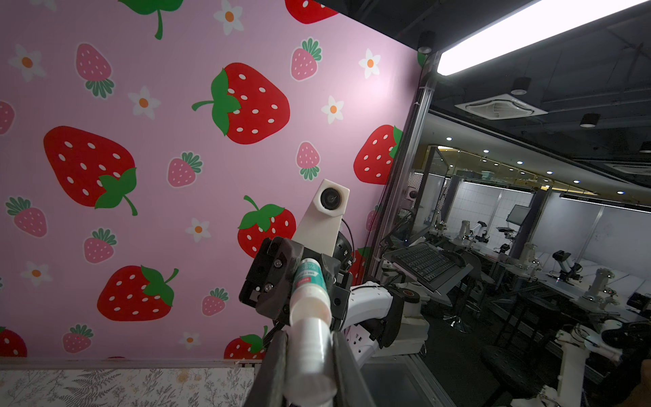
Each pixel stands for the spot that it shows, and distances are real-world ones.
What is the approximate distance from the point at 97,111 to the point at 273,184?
407mm

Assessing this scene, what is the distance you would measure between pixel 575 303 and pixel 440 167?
2.20 metres

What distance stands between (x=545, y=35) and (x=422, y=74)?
28.7 centimetres

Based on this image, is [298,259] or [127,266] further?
[127,266]

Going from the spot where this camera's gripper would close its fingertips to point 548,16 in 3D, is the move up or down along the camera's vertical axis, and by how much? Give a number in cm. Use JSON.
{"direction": "up", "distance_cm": 33.0}

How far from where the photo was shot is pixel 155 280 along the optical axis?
61.4 centimetres

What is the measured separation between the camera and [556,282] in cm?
217.0

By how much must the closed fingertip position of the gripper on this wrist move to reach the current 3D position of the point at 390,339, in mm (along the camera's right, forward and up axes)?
(160, 408, -215)

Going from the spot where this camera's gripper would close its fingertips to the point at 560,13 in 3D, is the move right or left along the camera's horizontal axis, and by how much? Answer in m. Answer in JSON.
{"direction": "right", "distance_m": 0.360}

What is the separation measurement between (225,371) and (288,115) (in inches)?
26.87

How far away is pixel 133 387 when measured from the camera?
55.6 cm

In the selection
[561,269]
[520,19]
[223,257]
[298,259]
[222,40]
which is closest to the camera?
[298,259]

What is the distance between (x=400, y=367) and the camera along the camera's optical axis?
0.79 m

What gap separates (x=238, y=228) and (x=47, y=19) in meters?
0.54

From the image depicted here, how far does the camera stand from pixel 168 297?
633 millimetres

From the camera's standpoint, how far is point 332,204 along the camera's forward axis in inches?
9.61

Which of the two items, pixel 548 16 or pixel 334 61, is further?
pixel 334 61

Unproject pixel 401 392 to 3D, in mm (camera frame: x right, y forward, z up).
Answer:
(262, 704, -524)

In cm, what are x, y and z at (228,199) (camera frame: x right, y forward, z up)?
(-23.5, 60.2, 3.0)

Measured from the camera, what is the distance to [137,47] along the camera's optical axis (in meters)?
0.49

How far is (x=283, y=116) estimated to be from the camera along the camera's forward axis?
1.904ft

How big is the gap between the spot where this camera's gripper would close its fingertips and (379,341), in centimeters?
47.7

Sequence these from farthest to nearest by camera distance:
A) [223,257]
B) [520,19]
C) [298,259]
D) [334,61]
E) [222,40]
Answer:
[223,257] > [334,61] > [222,40] > [520,19] > [298,259]

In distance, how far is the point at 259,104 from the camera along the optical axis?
56.2 centimetres

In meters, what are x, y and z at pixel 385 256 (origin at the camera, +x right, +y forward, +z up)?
(0.211, 0.706, -0.131)

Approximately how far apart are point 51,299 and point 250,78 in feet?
2.36

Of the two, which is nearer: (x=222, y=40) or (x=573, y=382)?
(x=222, y=40)
